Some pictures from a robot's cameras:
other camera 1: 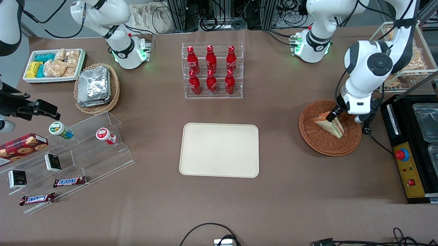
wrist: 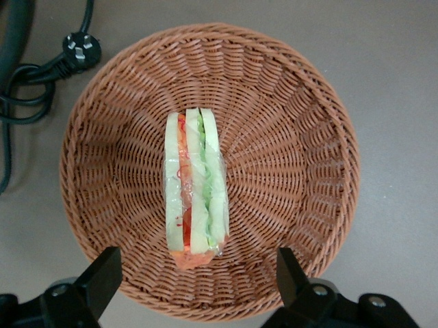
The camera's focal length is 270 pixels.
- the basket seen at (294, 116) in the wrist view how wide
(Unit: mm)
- 289mm.
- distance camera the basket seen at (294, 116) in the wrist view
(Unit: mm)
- 285mm.
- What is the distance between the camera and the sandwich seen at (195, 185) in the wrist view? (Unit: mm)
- 216mm.
